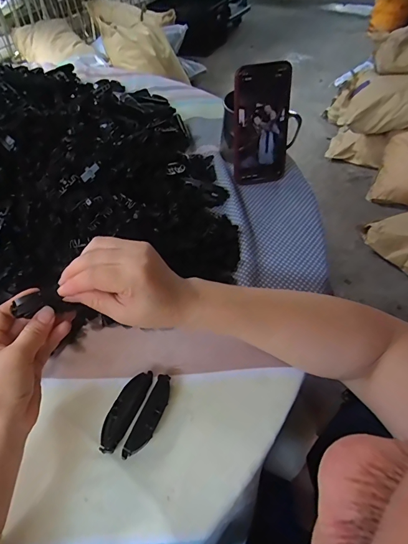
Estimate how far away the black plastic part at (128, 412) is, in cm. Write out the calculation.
Edge pixels: (148, 371), (102, 452)
Actual size parallel to the image plane ≈ 8.6 cm
Apparent size = √((148 - 102)² + (452 - 371)²) = 93 px
Focal length ≈ 370 px
Depth = focal length × actual size / apparent size = 370 × 8.6 / 93 = 34.2 cm
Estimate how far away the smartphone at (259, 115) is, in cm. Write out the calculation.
Edge pixels: (262, 62), (262, 182)
Actual size parallel to the image plane ≈ 16.7 cm
Apparent size = 182 - 62 = 120 px
Depth = focal length × actual size / apparent size = 370 × 16.7 / 120 = 51.5 cm
